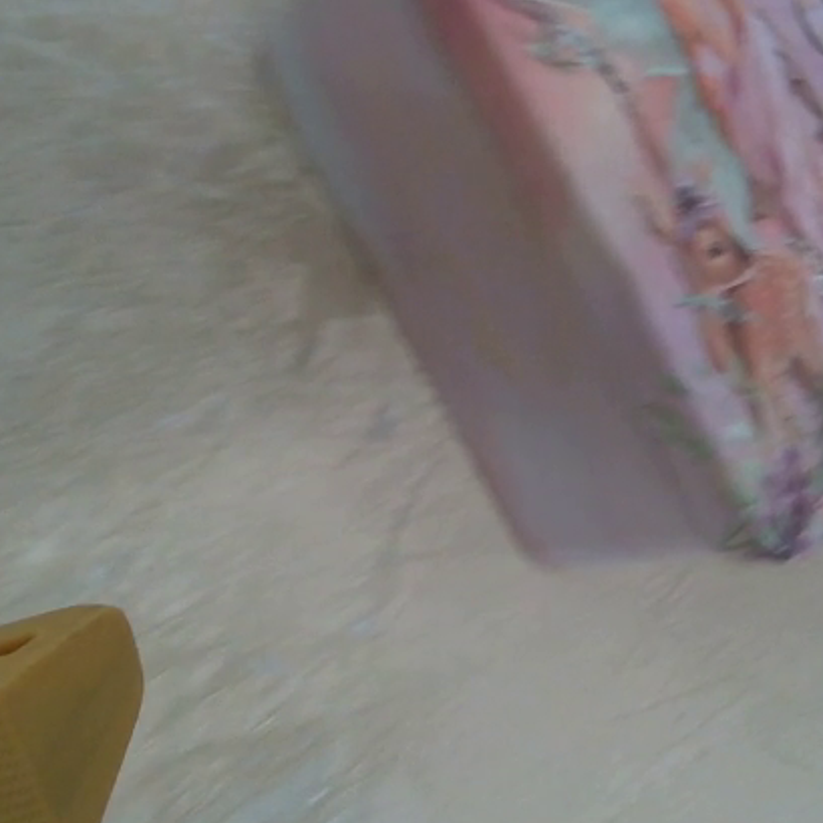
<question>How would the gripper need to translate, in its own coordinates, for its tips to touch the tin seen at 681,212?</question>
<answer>35 millimeters right, 24 millimeters up and 95 millimeters forward in the gripper frame.</answer>
